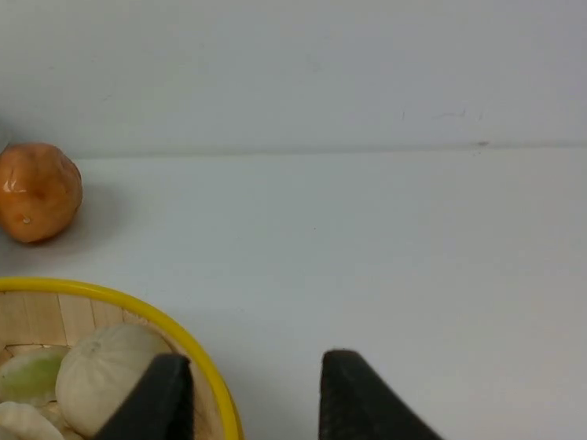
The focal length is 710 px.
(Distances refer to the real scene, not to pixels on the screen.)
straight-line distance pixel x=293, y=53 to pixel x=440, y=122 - 0.14 metres
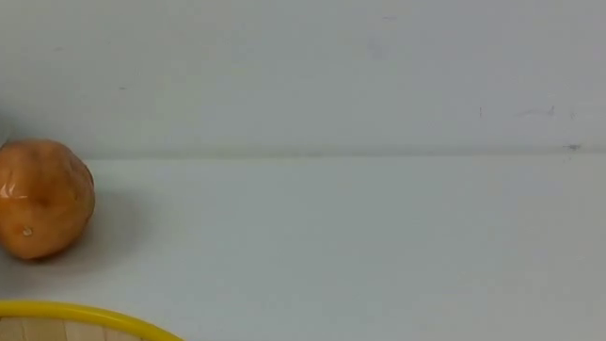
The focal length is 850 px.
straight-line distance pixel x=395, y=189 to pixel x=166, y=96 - 0.17 metres
